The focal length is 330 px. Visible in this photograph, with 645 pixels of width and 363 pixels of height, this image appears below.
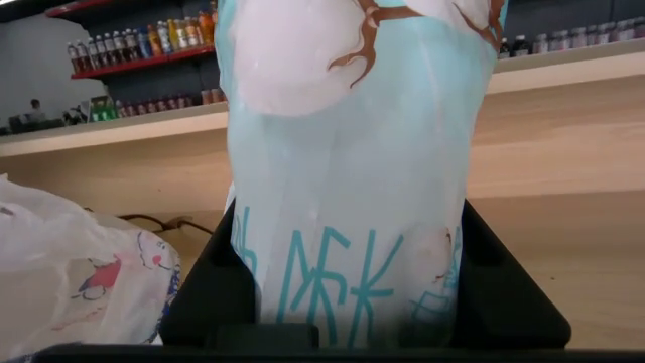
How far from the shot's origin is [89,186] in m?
0.614

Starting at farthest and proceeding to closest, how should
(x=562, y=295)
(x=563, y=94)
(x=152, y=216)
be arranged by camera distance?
(x=152, y=216), (x=563, y=94), (x=562, y=295)

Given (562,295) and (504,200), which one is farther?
(504,200)

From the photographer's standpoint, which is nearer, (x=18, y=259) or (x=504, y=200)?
(x=18, y=259)

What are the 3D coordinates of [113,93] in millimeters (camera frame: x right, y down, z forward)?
(-1417, -602, 2198)

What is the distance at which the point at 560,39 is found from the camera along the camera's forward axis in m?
1.478

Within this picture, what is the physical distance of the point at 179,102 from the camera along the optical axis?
1984mm

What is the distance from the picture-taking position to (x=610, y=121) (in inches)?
14.59

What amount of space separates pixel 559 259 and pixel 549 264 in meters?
0.013

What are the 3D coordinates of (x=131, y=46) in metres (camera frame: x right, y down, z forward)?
(-1.124, -0.794, 1.907)

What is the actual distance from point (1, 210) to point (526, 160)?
0.576 m

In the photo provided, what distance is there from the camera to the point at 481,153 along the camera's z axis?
0.418 meters

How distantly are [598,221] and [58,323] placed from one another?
0.589 meters

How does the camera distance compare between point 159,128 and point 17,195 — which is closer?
point 17,195

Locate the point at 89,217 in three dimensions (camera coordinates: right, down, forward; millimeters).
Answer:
(-262, 39, 364)

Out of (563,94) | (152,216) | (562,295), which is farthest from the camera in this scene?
(152,216)

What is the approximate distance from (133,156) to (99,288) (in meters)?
0.249

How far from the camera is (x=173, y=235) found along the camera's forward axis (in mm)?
501

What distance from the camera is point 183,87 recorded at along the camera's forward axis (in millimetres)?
2130

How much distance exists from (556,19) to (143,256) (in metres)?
2.014

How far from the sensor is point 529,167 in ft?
1.352

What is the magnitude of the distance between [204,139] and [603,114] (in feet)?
1.701

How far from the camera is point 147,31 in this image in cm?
187.1
